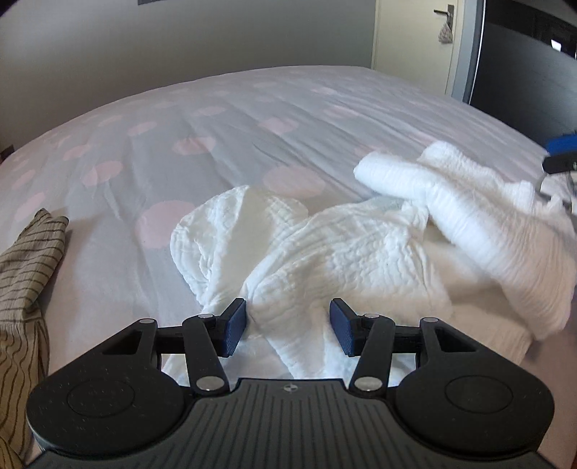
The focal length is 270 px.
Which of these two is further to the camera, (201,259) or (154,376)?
(201,259)

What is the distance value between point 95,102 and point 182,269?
178.2 centimetres

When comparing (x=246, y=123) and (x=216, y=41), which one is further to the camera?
(x=216, y=41)

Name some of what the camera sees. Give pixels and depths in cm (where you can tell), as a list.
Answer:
- crumpled white crinkle-fabric garment (360, 245): 17.4 cm
- beige striped garment (25, 260)
- bed cover (216, 126): 45.4 cm
- door (407, 36): 156.9 cm

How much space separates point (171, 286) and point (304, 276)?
0.382 feet

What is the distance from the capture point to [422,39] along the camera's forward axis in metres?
1.472

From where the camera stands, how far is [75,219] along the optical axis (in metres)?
0.260

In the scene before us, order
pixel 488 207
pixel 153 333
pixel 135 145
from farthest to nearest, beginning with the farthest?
pixel 135 145 → pixel 488 207 → pixel 153 333

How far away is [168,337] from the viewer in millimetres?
87

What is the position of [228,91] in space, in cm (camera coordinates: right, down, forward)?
(-17.7, -42.5, 66.9)

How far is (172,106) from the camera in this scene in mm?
582

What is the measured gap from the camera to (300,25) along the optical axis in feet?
5.050

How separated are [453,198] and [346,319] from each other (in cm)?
15.2

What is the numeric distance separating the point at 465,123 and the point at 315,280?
713 millimetres

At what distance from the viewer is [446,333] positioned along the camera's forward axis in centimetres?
8.2

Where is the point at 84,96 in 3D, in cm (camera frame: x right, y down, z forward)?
(-130.1, -91.0, 113.2)

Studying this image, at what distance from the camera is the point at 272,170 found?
33.3 centimetres

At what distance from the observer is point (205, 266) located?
18.8cm
